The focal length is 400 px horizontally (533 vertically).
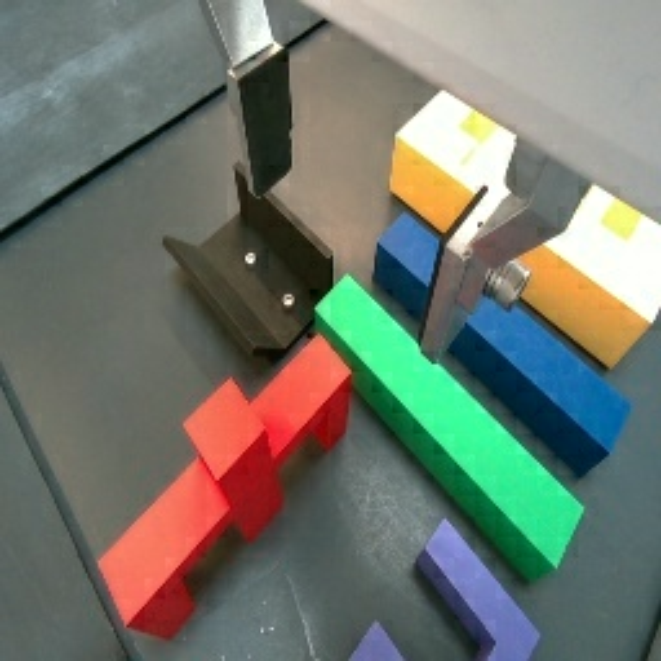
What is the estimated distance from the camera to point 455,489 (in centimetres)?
27.3

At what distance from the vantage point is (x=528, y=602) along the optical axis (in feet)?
0.834

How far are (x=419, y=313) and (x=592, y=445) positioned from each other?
0.458 feet

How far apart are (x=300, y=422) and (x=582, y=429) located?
0.189 m

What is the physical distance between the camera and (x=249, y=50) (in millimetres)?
143

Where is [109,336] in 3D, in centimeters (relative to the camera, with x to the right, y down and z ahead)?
(-18.0, 0.4, 33.7)

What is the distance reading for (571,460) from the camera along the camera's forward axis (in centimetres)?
28.6

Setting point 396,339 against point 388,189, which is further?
point 388,189

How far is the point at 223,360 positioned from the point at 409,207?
0.702 feet

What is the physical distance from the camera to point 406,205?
405mm

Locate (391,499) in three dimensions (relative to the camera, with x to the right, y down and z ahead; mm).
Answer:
(48, 89, 281)

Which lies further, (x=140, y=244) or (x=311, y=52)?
(x=311, y=52)

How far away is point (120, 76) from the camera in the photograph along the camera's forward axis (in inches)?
19.20

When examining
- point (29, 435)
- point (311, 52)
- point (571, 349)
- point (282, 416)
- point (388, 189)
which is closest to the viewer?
point (282, 416)

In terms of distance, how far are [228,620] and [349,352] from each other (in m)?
0.154

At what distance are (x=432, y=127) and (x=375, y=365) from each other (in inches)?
7.60

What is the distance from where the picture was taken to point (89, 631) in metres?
0.234

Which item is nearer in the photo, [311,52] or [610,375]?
[610,375]

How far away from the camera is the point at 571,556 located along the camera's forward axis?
266 millimetres

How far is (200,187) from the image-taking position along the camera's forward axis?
41.4 cm

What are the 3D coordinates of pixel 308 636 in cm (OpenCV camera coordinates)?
(-0.9, 14.2, 24.7)

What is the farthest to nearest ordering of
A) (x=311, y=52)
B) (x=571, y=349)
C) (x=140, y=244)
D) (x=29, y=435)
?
(x=311, y=52)
(x=140, y=244)
(x=571, y=349)
(x=29, y=435)

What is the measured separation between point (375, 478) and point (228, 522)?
4.38 inches
